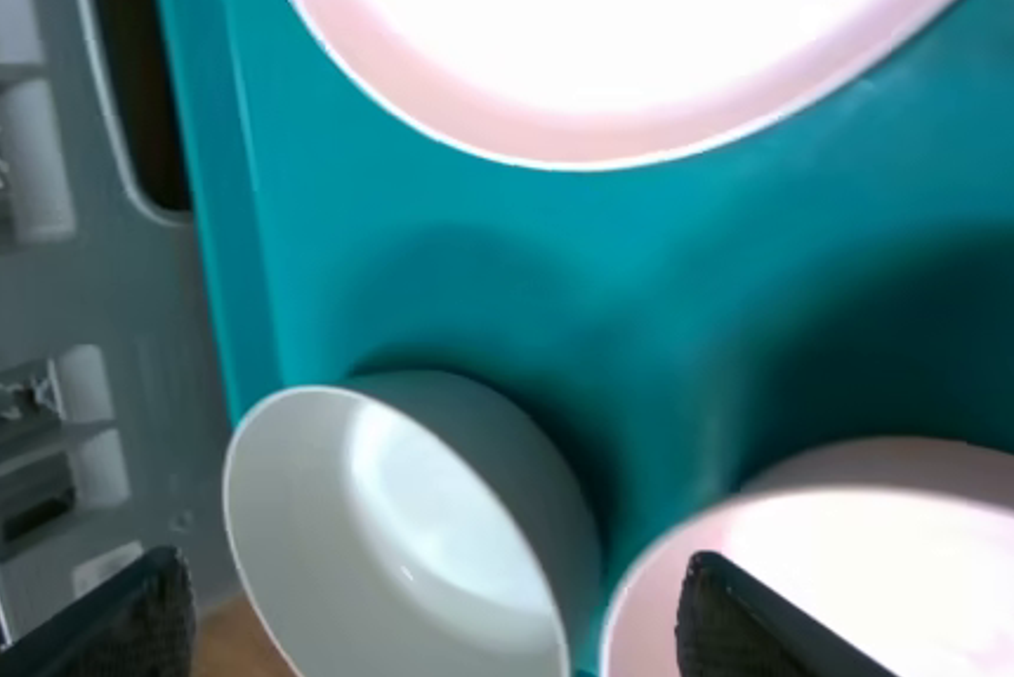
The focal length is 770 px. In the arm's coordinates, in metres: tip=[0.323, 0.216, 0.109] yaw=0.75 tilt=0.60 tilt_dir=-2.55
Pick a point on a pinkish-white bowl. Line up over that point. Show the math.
Pinkish-white bowl: at (911, 595)
Where the gripper would land: (701, 328)
Offset right in the picture ≈ 0.053 m
Offset up in the picture ≈ -0.050 m
Picture right, in the arm's axes = (cos(yaw), sin(yaw)) = (cos(0.75), sin(0.75)) = (0.732, 0.682)
Picture up, in the arm's axes = (-sin(yaw), cos(yaw)) = (-0.682, 0.732)
Move = offset right × picture right + offset up × picture up = 0.053 × (0.732, 0.682) + (-0.050) × (-0.682, 0.732) = (0.073, 0.000) m
New position = tip + move = (0.323, 0.216) + (0.073, 0.000) = (0.396, 0.216) m
Distance to move = √(0.073² + 0.000²) = 0.073 m
Lined up before moving (within 0.02 m)? 0.073 ≥ 0.02, so no
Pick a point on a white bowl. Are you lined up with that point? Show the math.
White bowl: at (390, 550)
Where the gripper would land: (701, 328)
Offset right in the picture ≈ -0.093 m
Offset up in the picture ≈ -0.102 m
Picture right, in the arm's axes = (cos(yaw), sin(yaw)) = (cos(0.75), sin(0.75)) = (0.732, 0.682)
Picture up, in the arm's axes = (-sin(yaw), cos(yaw)) = (-0.682, 0.732)
Move = offset right × picture right + offset up × picture up = -0.093 × (0.732, 0.682) + (-0.102) × (-0.682, 0.732) = (0.001, -0.138) m
New position = tip + move = (0.323, 0.216) + (0.001, -0.138) = (0.324, 0.078) m
Distance to move = √(0.001² + (-0.138)²) = 0.138 m
Lined up (within 0.02 m)? 0.138 ≥ 0.02, so no
